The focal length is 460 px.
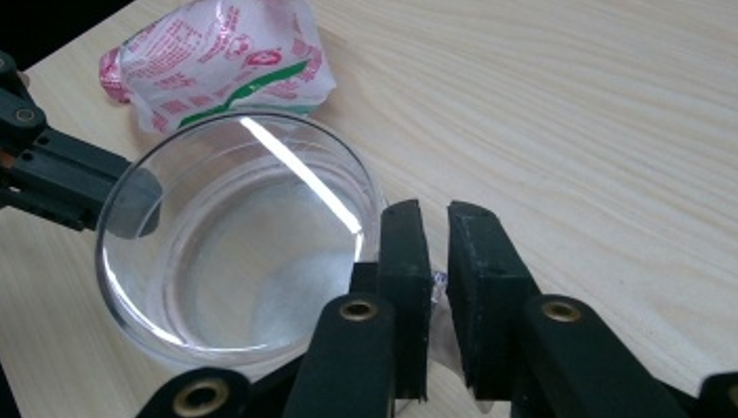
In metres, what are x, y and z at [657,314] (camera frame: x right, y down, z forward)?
(0.124, 0.045, 0.189)

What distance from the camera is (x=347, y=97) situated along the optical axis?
1.004 feet

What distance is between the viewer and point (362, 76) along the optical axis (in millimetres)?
314

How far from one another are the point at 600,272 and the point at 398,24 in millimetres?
228

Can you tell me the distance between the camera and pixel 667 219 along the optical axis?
8.26 inches

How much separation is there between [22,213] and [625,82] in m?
0.40

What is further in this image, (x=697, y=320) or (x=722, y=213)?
(x=722, y=213)

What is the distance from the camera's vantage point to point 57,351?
25.3 centimetres

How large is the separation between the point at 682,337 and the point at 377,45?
0.26m

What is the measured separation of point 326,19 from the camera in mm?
359

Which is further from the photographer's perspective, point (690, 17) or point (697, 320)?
point (690, 17)

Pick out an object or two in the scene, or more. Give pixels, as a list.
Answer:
- jar (234, 242)

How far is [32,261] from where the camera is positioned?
29.4cm

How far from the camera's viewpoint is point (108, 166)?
6.44 inches

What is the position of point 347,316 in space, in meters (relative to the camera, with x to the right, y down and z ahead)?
(-0.003, 0.016, 0.069)

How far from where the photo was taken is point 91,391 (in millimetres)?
235

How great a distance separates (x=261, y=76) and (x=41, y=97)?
0.27m

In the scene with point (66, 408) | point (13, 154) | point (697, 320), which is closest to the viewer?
point (13, 154)
